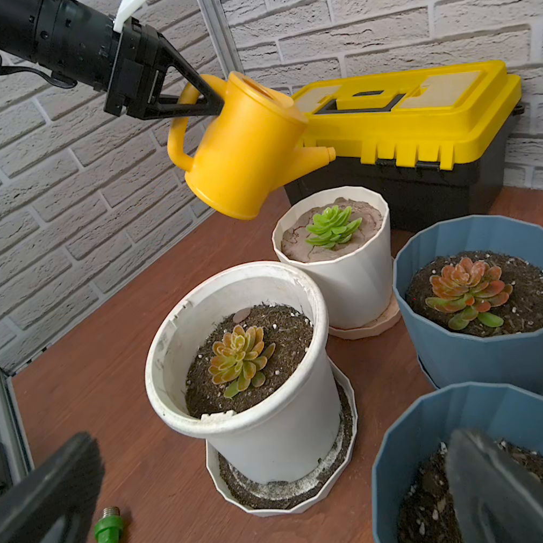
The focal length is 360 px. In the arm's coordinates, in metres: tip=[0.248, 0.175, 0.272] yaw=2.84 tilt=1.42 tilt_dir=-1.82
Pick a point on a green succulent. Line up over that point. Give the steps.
Green succulent: pixel (331, 226)
Spot straight below the gripper: below the image
Gap right in the image ~ 0.011 m
Gap up in the image ~ 0.300 m
Image right, in the arm's axes = (cos(yaw), sin(yaw)) = (cos(2.84), sin(2.84)) = (-0.955, 0.297)
Image up, in the arm's axes = (-sin(yaw), cos(yaw)) = (-0.297, -0.955)
Move = gap right * image right + gap up * image up = 0.011 * (-0.955, 0.297) + 0.300 * (-0.297, -0.955) = (-0.100, -0.283) m
Goal = tip + move = (0.248, 0.175) + (-0.100, -0.283) = (0.148, -0.108) m
Length of the move = sqrt((-0.100)**2 + (-0.283)**2) = 0.300 m
Lined up before moving (within 0.02 m)? 0.300 >= 0.02, so no
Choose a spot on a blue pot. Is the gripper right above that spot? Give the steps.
Blue pot: pixel (506, 400)
Spot straight below the gripper: below the image
Gap right in the image ~ 0.097 m
Gap up in the image ~ 0.086 m
Image right, in the arm's axes = (cos(yaw), sin(yaw)) = (cos(2.84), sin(2.84)) = (-0.955, 0.297)
Image up, in the arm's axes = (-sin(yaw), cos(yaw)) = (-0.297, -0.955)
Move = gap right * image right + gap up * image up = 0.097 * (-0.955, 0.297) + 0.086 * (-0.297, -0.955) = (-0.118, -0.053) m
Goal = tip + move = (0.248, 0.175) + (-0.118, -0.053) = (0.130, 0.122) m
Length of the move = sqrt((-0.118)**2 + (-0.053)**2) = 0.129 m
Lined up (within 0.02 m)? 0.129 >= 0.02, so no
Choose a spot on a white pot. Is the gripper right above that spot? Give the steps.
White pot: pixel (361, 287)
Spot straight below the gripper: below the image
Gap right in the image ~ 0.025 m
Gap up in the image ~ 0.250 m
Image right, in the arm's axes = (cos(yaw), sin(yaw)) = (cos(2.84), sin(2.84)) = (-0.955, 0.297)
Image up, in the arm's axes = (-sin(yaw), cos(yaw)) = (-0.297, -0.955)
Move = gap right * image right + gap up * image up = 0.025 * (-0.955, 0.297) + 0.250 * (-0.297, -0.955) = (-0.098, -0.231) m
Goal = tip + move = (0.248, 0.175) + (-0.098, -0.231) = (0.150, -0.056) m
Length of the move = sqrt((-0.098)**2 + (-0.231)**2) = 0.251 m
Lined up (within 0.02 m)? 0.251 >= 0.02, so no
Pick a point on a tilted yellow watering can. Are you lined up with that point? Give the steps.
Tilted yellow watering can: pixel (248, 153)
Spot straight below the gripper: below the image
Gap right in the image ~ -0.047 m
Gap up in the image ~ 0.306 m
Image right, in the arm's axes = (cos(yaw), sin(yaw)) = (cos(2.84), sin(2.84)) = (-0.955, 0.297)
Image up, in the arm's axes = (-sin(yaw), cos(yaw)) = (-0.297, -0.955)
Move = gap right * image right + gap up * image up = -0.047 * (-0.955, 0.297) + 0.306 * (-0.297, -0.955) = (-0.046, -0.306) m
Goal = tip + move = (0.248, 0.175) + (-0.046, -0.306) = (0.202, -0.131) m
Length of the move = sqrt((-0.046)**2 + (-0.306)**2) = 0.309 m
Lined up (within 0.02 m)? 0.309 >= 0.02, so no
